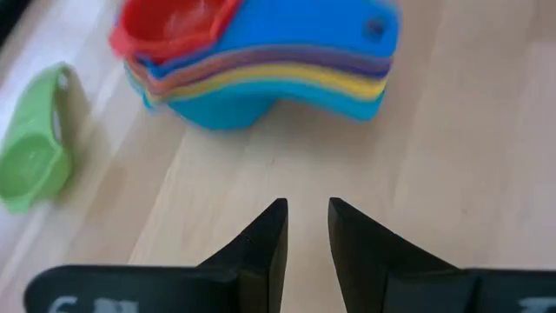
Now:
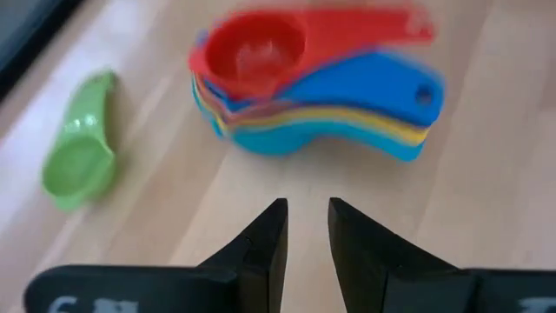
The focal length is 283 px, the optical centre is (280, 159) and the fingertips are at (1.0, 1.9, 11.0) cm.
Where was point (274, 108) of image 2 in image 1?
[206, 68]
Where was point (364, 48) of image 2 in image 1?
out of view
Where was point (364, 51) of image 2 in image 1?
out of view
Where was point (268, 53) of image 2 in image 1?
[200, 13]
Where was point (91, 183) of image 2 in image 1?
[41, 181]
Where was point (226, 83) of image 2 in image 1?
[147, 45]
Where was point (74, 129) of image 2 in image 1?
[23, 129]
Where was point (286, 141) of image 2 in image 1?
[238, 111]
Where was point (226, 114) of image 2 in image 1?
[151, 82]
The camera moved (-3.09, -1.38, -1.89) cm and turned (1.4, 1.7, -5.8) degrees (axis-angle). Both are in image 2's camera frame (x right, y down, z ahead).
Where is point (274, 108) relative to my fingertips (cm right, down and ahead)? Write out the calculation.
Match in image 1: (206, 68)
Lens distortion: small
With the camera's turn undone = (206, 68) rotated by (-1.4, -1.7, 5.8) degrees = (207, 67)
Parallax in x = 207 − 274 = -67 px
Pixels from centre = 207 − 280 = -73 px
Depth = (focal length × move right − pixels from centre × move ahead) / parallax = (283 × (-3.09) − (-73) × (-1.89)) / (-67) = (-874.47 − 137.97) / (-67) = -1012.44 / (-67) = 15.1 cm
Right of the camera = (x − centre x) × depth / focal length = (274 − 280) × 15.1 / 283 = -0.3 cm
Down from the camera = (y − centre y) × depth / focal length = (108 − 159) × 15.1 / 283 = -2.7 cm
From the fingertips = (right, down, depth) − fingertips = (-0.3, -2.7, 15.1) − (1.0, 1.9, 11.0) = (-1.3, -4.6, 4.1) cm
Is that point where the fingertips would close? no
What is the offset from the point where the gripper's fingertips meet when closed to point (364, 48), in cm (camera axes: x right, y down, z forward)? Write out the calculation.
Match in image 1: out of view, so can't triangulate
Depth by eye ≈ 15.7 cm
Right of the camera = (x − centre x) × depth / focal length = (364 − 280) × 15.7 / 283 = 4.7 cm
Down from the camera = (y − centre y) × depth / focal length = (48 − 159) × 15.7 / 283 = -6.2 cm
From the fingertips = (right, down, depth) − fingertips = (4.7, -6.2, 15.7) − (1.0, 1.9, 11.0) = (3.7, -8.1, 4.7) cm
Is that point where the fingertips would close? no
